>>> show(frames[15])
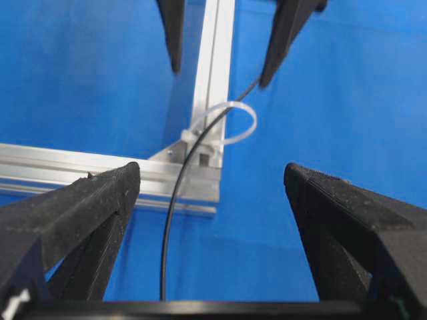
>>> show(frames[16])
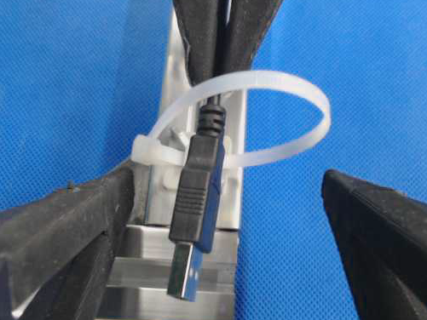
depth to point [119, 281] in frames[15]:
30 centimeters.
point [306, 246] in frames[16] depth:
19 centimeters.
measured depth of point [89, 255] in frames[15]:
12 centimeters.
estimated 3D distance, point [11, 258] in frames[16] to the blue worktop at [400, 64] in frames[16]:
19 centimeters.
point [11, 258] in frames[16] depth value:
8 centimeters.
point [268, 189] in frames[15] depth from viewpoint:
36 centimeters.
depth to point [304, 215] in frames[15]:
14 centimeters.
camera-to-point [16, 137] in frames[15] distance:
36 centimeters.
